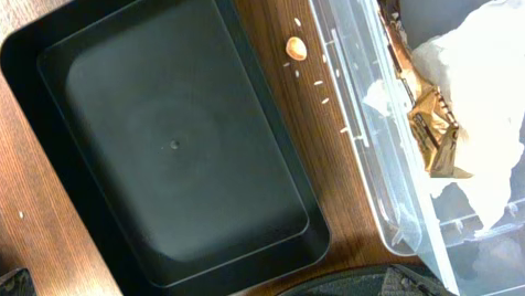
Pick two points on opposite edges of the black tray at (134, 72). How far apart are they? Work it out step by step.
Actual span ≈ 19.2 cm
Edges: (64, 185), (270, 94)
Span in pixels = √((270 - 64)² + (185 - 94)²) = 225 px
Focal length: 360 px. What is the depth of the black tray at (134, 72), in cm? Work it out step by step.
Distance from the camera = focal length × actual span / span in pixels = 360 × 19.2 / 225 = 30.7 cm
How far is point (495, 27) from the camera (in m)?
0.274
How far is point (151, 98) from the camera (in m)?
0.318
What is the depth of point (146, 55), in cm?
31.1
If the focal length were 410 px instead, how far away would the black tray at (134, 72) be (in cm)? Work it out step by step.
Distance from the camera = focal length × actual span / span in pixels = 410 × 19.2 / 225 = 35.0 cm
